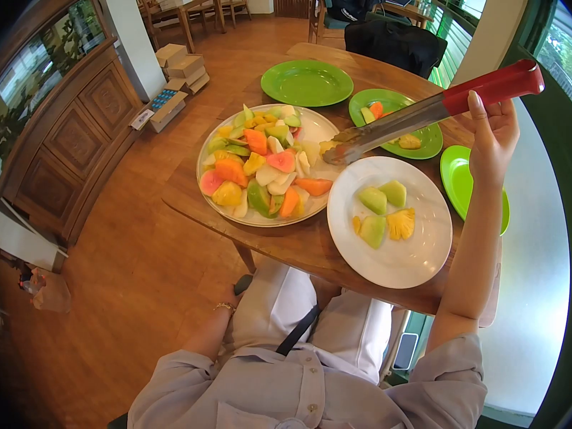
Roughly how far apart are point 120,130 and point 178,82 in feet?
2.10

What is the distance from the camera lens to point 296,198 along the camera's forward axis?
0.30 m

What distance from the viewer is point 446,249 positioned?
0.901 feet

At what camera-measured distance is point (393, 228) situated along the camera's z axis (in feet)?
1.03

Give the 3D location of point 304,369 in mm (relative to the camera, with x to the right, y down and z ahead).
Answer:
(24, 222, 258)

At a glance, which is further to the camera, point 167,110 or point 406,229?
point 167,110

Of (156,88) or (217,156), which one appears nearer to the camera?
(217,156)

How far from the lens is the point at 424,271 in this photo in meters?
0.27

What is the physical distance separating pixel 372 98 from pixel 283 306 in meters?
0.51

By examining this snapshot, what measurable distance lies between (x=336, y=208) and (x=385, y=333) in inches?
15.43

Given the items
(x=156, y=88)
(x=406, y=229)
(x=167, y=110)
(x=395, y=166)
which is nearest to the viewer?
(x=406, y=229)

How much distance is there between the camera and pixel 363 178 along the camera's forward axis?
0.34 m

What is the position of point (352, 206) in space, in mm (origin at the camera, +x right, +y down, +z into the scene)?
(102, -12, 328)

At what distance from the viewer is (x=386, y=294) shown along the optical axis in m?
0.28

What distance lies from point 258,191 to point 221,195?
56 mm

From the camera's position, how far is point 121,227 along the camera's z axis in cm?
118.2

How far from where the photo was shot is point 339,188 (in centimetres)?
31.9

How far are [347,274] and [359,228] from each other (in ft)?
0.24

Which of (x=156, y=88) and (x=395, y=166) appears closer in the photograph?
(x=395, y=166)

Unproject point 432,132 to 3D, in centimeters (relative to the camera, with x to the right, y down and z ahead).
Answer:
(32.7, -18.5, 38.7)

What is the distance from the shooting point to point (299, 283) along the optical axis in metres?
0.52

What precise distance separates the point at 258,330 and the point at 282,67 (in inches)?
23.92

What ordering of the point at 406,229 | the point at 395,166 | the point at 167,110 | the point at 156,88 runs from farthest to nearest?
the point at 156,88 > the point at 167,110 > the point at 395,166 > the point at 406,229
